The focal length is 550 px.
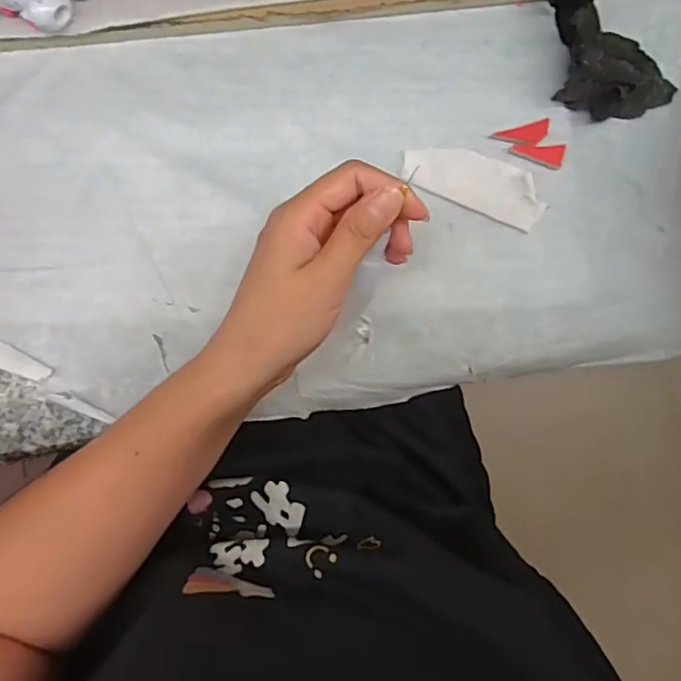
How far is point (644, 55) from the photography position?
34.9cm

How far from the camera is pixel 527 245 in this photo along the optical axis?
13.75 inches

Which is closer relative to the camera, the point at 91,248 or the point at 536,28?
the point at 91,248

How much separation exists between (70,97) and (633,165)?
365 millimetres

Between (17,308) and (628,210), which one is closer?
(17,308)

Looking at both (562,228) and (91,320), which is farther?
(562,228)

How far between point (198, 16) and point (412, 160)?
163 mm

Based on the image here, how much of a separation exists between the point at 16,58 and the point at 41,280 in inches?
5.67

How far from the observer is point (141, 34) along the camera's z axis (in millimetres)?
318

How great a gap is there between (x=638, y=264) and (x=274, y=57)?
0.873 feet

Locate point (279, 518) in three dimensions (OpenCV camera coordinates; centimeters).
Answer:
(-3.6, 10.0, 33.9)

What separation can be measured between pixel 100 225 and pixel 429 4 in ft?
0.82

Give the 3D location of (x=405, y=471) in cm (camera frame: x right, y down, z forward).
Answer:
(4.5, 8.9, 41.3)

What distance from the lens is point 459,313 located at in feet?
1.12

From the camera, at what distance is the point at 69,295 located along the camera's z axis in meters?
0.32

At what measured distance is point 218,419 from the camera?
25.2 cm

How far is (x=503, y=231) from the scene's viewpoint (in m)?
0.35

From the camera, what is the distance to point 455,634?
244mm

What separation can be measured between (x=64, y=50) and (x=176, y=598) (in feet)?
1.05

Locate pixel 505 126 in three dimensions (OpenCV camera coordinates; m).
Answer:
(0.107, -0.141, 0.349)

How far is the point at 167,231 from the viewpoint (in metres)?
0.32
